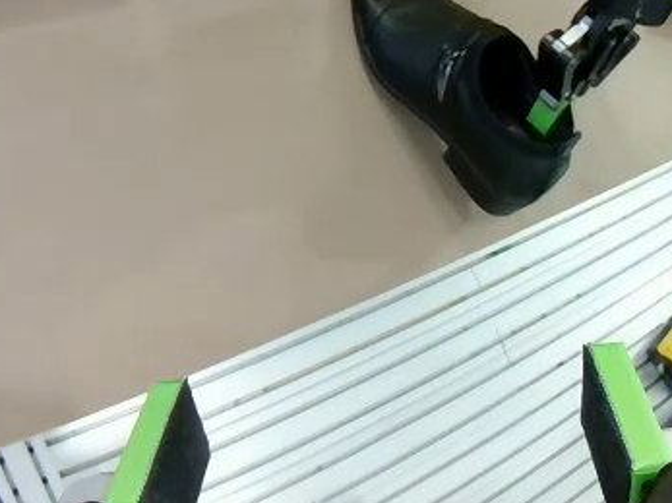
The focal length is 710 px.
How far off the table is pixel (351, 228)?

Its height is 0 millimetres.

